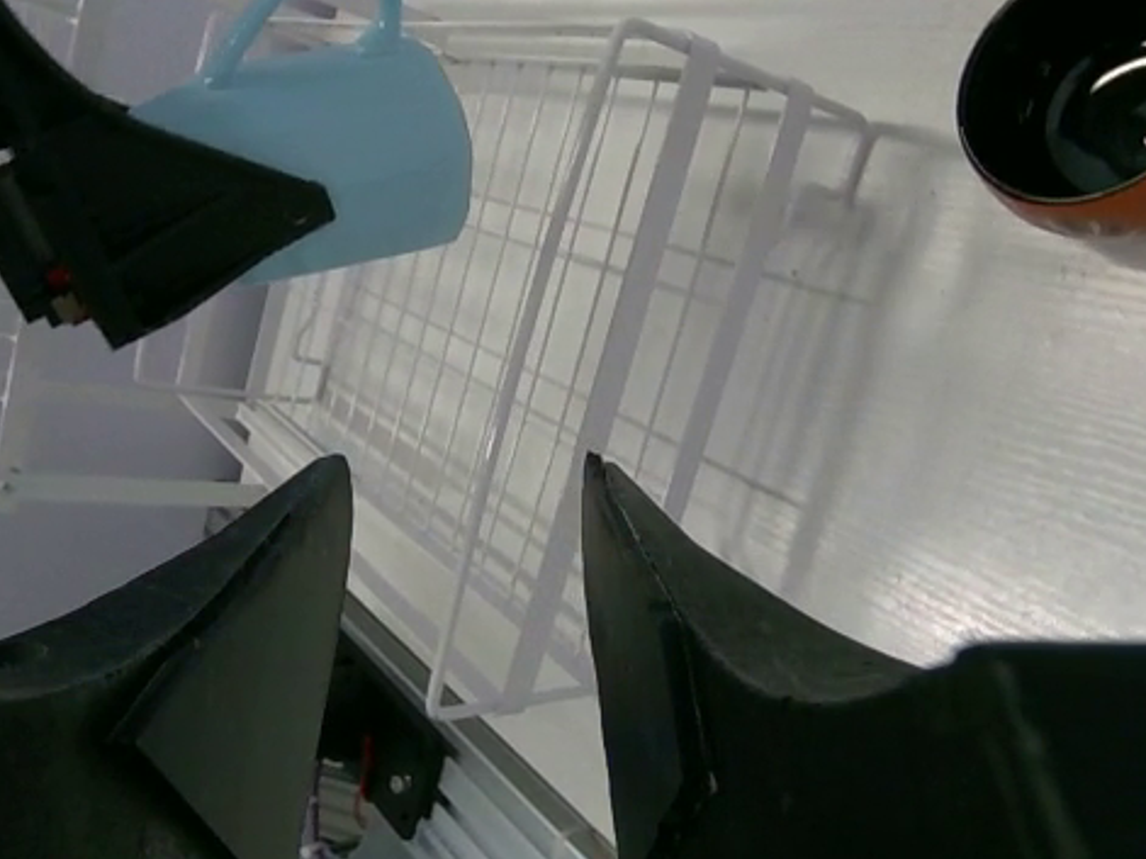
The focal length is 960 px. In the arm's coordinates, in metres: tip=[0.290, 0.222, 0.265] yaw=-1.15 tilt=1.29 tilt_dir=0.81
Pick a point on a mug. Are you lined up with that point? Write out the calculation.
Mug: pixel (361, 118)
Going straight down, the gripper lands at: (1126, 524)
Offset right in the image ≈ -0.143 m
Offset up in the image ≈ 0.136 m
Image right, in the arm's axes = (cos(yaw), sin(yaw)) = (cos(-1.15), sin(-1.15)) = (0.408, -0.913)
Image up, in the arm's axes = (-sin(yaw), cos(yaw)) = (0.913, 0.408)
Move = offset right · image right + offset up · image up = -0.143 · (0.408, -0.913) + 0.136 · (0.913, 0.408) = (0.066, 0.186) m
New position = tip + move = (0.290, 0.222) + (0.066, 0.186) = (0.356, 0.408) m
Distance to move = √(0.066² + 0.186²) = 0.197 m
Lined up (within 0.02 m)? 0.197 ≥ 0.02, so no
